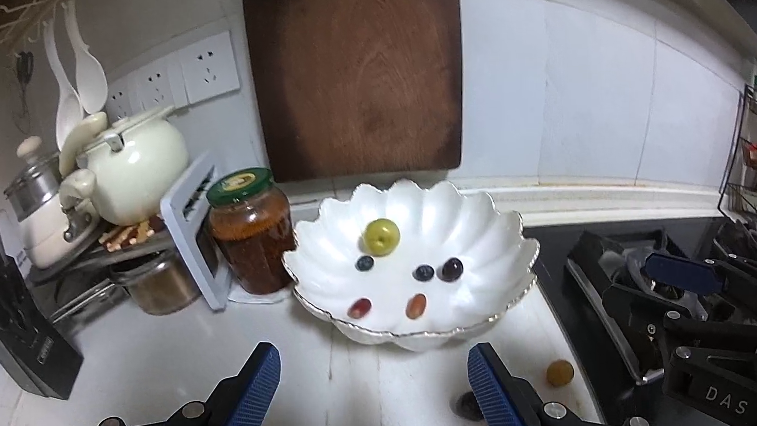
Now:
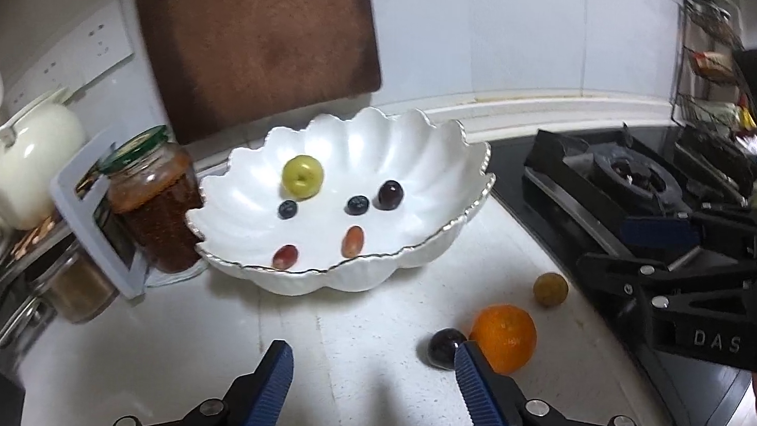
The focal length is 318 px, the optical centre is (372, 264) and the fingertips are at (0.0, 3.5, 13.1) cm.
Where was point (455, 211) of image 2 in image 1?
[501, 298]
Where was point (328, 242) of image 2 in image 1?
[396, 302]
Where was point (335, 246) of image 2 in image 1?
[401, 307]
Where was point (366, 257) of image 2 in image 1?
[426, 323]
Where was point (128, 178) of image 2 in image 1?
[234, 213]
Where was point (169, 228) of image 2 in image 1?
[262, 261]
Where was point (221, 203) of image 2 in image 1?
[310, 248]
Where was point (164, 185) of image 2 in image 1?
[265, 226]
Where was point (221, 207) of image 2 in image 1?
[309, 252]
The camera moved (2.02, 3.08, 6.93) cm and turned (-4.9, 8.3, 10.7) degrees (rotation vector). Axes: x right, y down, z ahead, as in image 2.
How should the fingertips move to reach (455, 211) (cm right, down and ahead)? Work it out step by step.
Match in image 1: (501, 298)
Lens distortion: small
Corrected for the turn = (501, 298) rotated by (4.9, -8.3, -10.7) degrees = (451, 251)
Disparity in y = 251 - 211 = 40 px
Pixels from centre = 251 - 264 = -13 px
Depth = (focal length * move down - pixels from centre * move ahead) / disparity = (318 * 3.08 - (-13) * 6.93) / 40 = (979.44 - (-90.09)) / 40 = 1069.53 / 40 = 26.7 cm
Right of the camera ~ 7.2 cm
Down from the camera ~ -4.6 cm
From the fingertips = (right, down, depth) - fingertips = (7.2, -4.6, 26.7) - (0.0, 3.5, 13.1) = (7.2, -8.1, 13.6) cm
Is that point where the fingertips would close? no
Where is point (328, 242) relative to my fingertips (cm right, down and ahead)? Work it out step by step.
Match in image 1: (396, 302)
Lens distortion: small
Corrected for the turn = (396, 302) rotated by (4.9, -8.3, -10.7) degrees = (354, 274)
Disparity in y = 274 - 242 = 32 px
Pixels from centre = 274 - 264 = 10 px
Depth = (focal length * move down - pixels from centre * move ahead) / disparity = (318 * 3.08 - 10 * 6.93) / 32 = (979.44 - 69.3) / 32 = 910.14 / 32 = 28.4 cm
Right of the camera = (x - centre x) * depth / focal length = (328 - 372) * 28.4 / 318 = -3.9 cm
Down from the camera = (y - centre y) * depth / focal length = (242 - 264) * 28.4 / 318 = -2.0 cm
From the fingertips = (right, down, depth) - fingertips = (-3.9, -2.0, 28.4) - (0.0, 3.5, 13.1) = (-3.9, -5.5, 15.3) cm
Is that point where the fingertips would close? no
